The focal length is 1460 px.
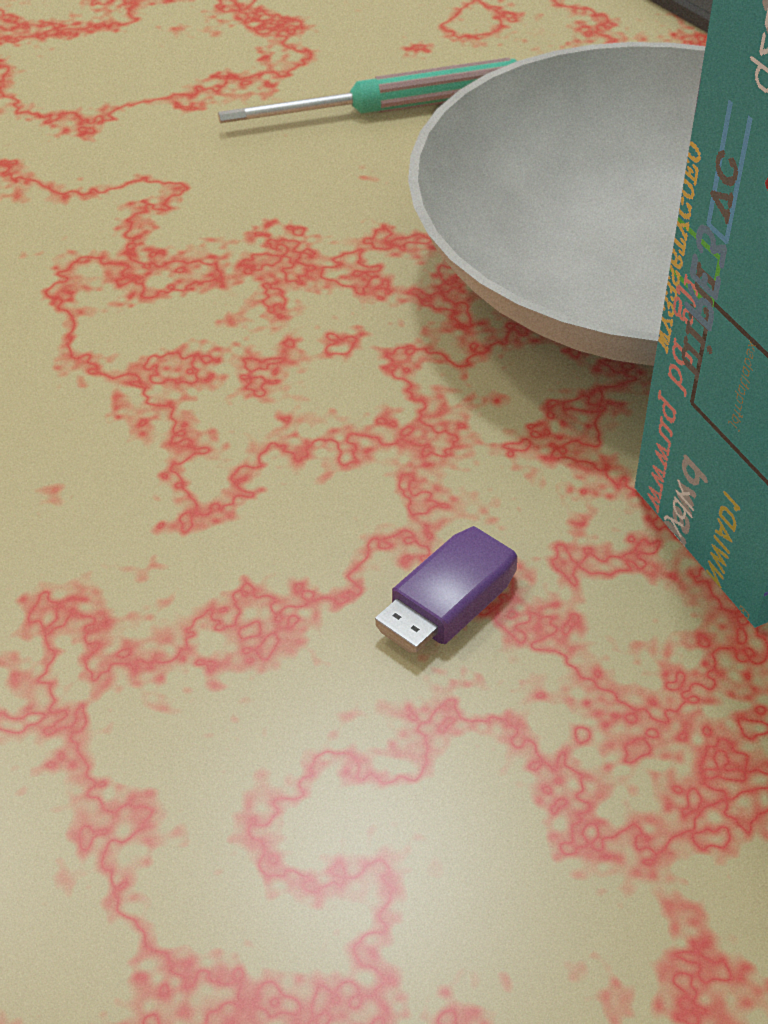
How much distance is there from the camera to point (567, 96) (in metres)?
0.51

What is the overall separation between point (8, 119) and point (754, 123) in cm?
33.6

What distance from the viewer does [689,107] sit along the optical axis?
51.2cm

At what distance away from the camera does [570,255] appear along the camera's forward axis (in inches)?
19.05

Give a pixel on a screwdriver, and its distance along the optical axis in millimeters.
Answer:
[384,92], 544 millimeters

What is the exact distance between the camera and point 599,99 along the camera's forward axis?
51.3 centimetres

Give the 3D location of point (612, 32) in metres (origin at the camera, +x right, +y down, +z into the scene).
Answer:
(0.092, -0.194, 0.591)

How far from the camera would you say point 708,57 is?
0.32 meters

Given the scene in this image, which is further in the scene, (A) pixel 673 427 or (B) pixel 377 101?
(B) pixel 377 101

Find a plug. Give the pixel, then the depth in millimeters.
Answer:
(447, 590), 378 millimeters

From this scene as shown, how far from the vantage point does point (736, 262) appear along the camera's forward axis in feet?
1.09

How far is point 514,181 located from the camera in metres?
0.50

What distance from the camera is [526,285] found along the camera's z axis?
1.550ft

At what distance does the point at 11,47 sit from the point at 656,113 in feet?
0.86

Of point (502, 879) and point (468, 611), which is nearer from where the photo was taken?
point (502, 879)

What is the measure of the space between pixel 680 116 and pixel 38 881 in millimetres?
340

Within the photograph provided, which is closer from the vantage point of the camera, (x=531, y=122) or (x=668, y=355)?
(x=668, y=355)

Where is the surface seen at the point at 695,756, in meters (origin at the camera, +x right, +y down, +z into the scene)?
(0.076, 0.059, 0.355)

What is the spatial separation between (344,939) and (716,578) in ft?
0.46
